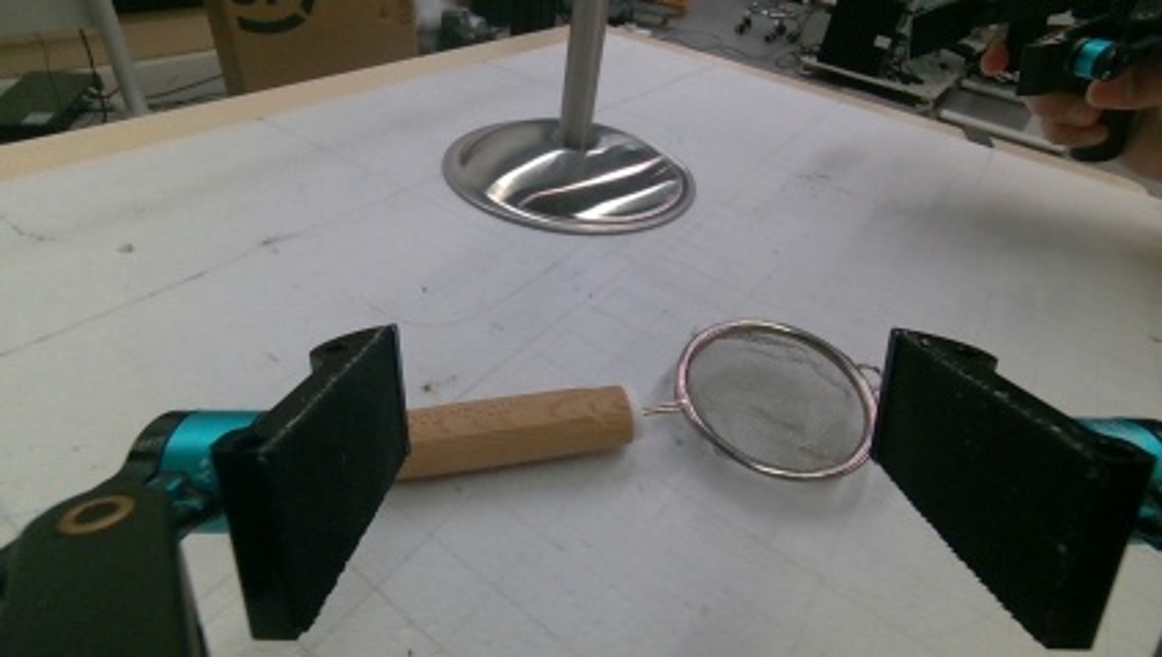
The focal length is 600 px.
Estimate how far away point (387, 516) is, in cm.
16.9
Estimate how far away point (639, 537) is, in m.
0.174
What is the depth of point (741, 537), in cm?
17.8
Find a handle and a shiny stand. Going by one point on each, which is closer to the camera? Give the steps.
Handle: pixel (502, 431), depth ≈ 17.9 cm
Shiny stand: pixel (563, 173), depth ≈ 34.2 cm
Compare the depths: 17.9 < 34.2
Answer: handle
